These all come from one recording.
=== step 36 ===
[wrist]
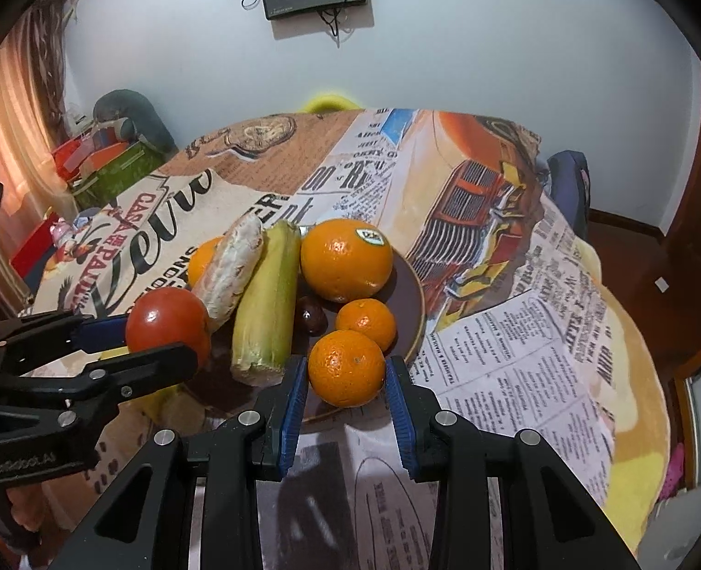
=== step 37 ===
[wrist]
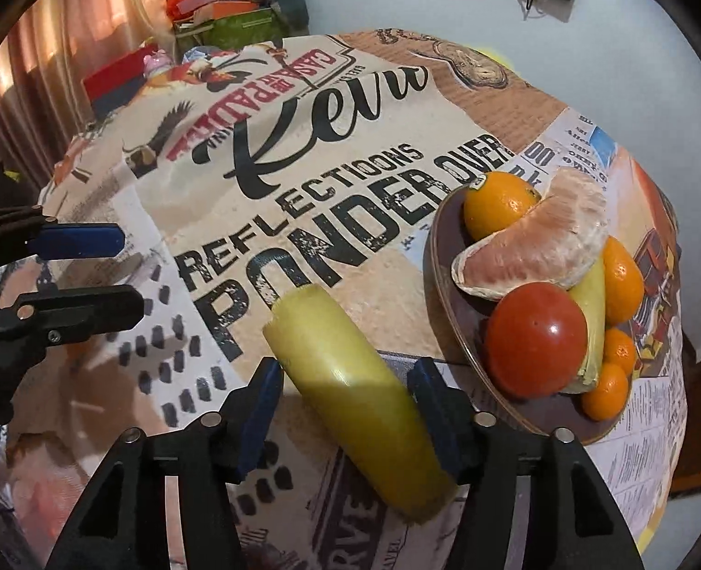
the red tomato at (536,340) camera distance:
9 cm.
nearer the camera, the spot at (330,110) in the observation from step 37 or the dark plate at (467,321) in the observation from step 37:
The dark plate at (467,321) in the observation from step 37.
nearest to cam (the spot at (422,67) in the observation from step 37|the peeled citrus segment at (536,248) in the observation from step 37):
The peeled citrus segment at (536,248) in the observation from step 37.
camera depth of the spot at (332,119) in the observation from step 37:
22 cm.
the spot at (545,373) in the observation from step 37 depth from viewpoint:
9 cm.
